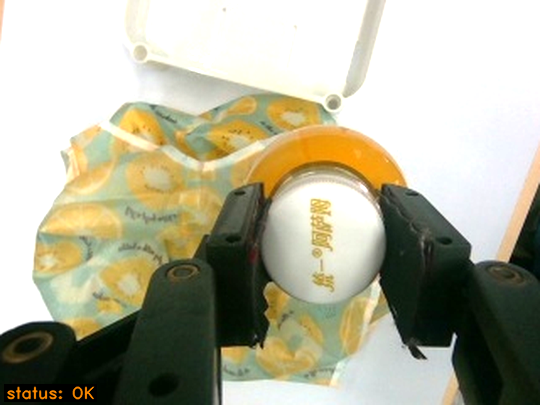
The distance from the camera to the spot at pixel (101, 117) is 354 millimetres.
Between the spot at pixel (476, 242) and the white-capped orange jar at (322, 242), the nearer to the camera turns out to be the white-capped orange jar at (322, 242).
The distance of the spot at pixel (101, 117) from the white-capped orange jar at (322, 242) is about 326 millimetres.
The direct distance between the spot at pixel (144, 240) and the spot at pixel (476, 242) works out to 289 millimetres.
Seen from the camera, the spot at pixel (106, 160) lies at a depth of 269 millimetres.
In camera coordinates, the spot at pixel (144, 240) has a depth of 300 millimetres.
